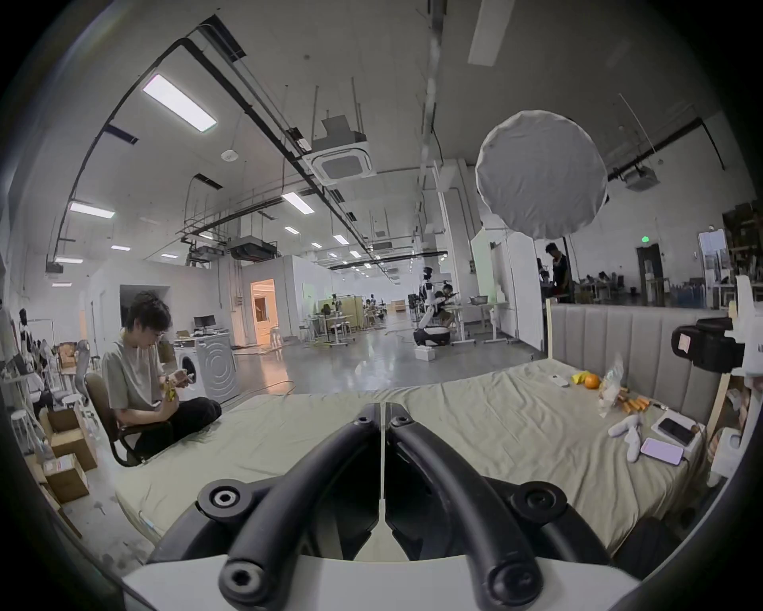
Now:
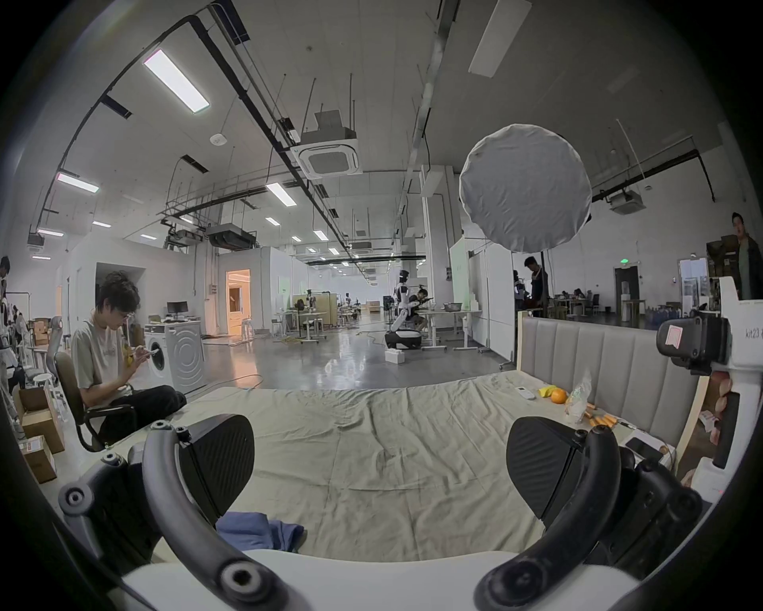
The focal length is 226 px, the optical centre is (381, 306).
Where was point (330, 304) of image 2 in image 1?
[356, 306]
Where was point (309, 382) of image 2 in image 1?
[341, 385]
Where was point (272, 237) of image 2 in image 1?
[292, 245]
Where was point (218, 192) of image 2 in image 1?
[235, 207]
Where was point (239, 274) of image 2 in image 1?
[263, 284]
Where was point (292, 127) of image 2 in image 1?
[301, 136]
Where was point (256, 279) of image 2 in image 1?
[280, 288]
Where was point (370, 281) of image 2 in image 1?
[394, 280]
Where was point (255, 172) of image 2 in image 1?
[270, 183]
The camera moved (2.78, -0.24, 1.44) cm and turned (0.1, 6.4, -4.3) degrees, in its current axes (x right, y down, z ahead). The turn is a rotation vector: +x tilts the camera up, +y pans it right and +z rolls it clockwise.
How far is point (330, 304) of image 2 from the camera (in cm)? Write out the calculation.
Same point in image 1: (356, 306)
Lens distortion: small
With the camera's turn undone = (356, 306) rotated by (-0.1, -6.4, 4.3) degrees = (330, 304)
Parallax in x = 330 - 330 = 0 px, too small to triangulate
Depth: about 717.2 cm
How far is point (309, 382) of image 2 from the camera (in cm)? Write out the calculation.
Same point in image 1: (341, 385)
Lens distortion: small
With the camera's turn undone = (341, 385) rotated by (-0.1, -6.4, 4.3) degrees = (308, 383)
Parallax in x = 308 - 309 = -1 px, too small to triangulate
Depth: about 281.0 cm
